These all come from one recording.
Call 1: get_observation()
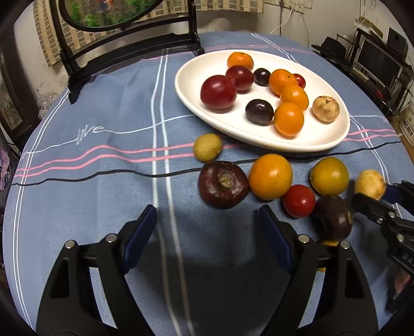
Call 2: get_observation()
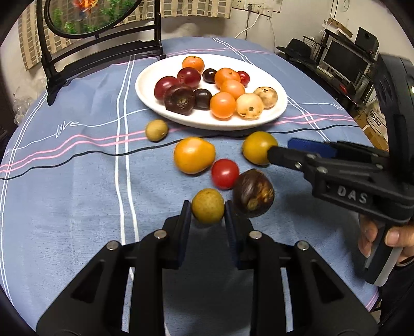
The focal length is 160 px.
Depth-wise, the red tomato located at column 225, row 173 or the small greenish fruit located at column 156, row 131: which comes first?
The red tomato
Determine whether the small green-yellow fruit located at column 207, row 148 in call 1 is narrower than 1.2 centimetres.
Nope
